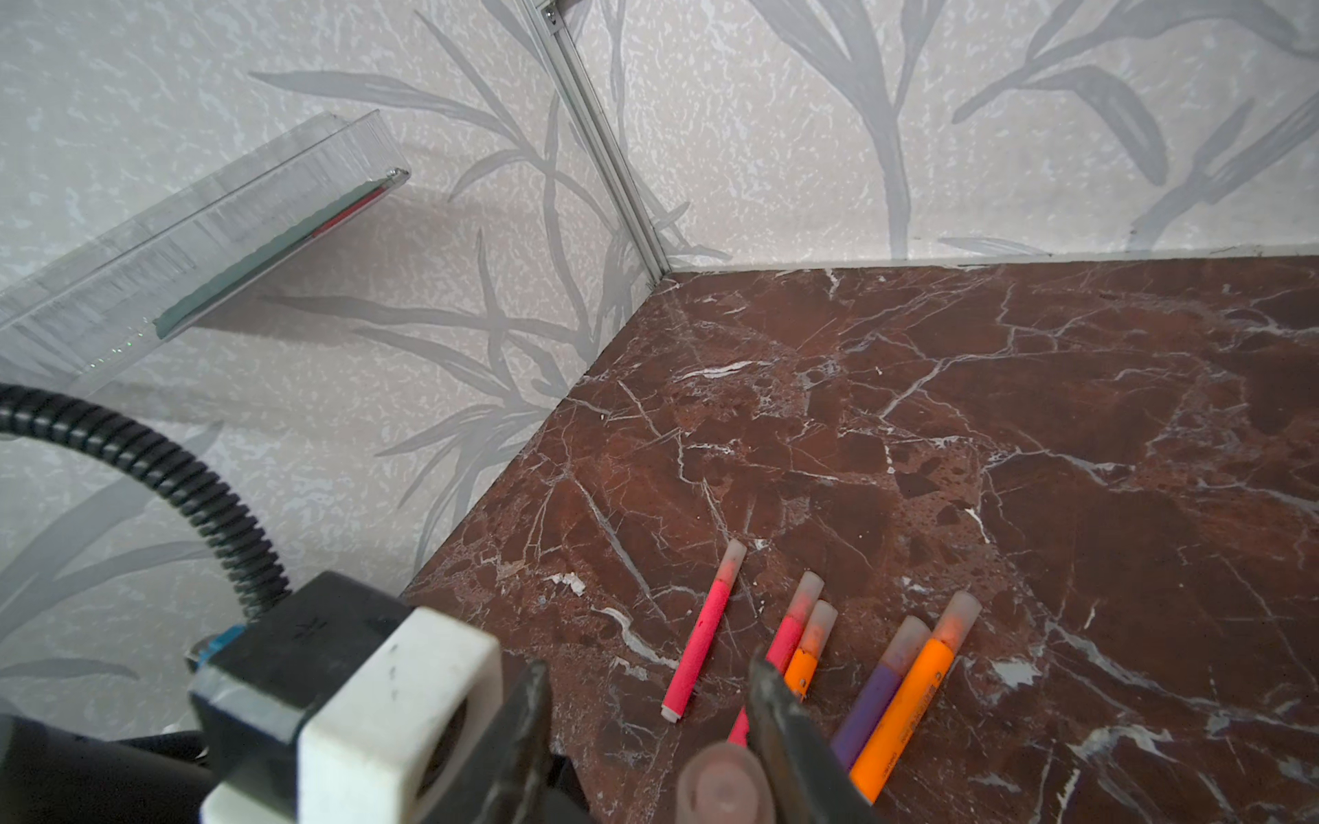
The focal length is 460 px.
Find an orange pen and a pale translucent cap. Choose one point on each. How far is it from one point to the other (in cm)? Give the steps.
Orange pen: pixel (890, 736), depth ≈ 26.4 cm
Pale translucent cap: pixel (964, 608), depth ≈ 28.8 cm
Offset across the image ≈ 8.3 cm
Depth offset = 28.8 - 26.4 = 2.4 cm
Total distance = sqrt(offset across the image^2 + depth offset^2) = sqrt(8.3^2 + 2.4^2) = 8.6 cm
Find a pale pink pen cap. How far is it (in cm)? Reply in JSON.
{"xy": [735, 553], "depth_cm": 38.3}
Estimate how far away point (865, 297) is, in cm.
52.9
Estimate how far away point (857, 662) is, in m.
0.305
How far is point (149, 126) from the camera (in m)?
0.406
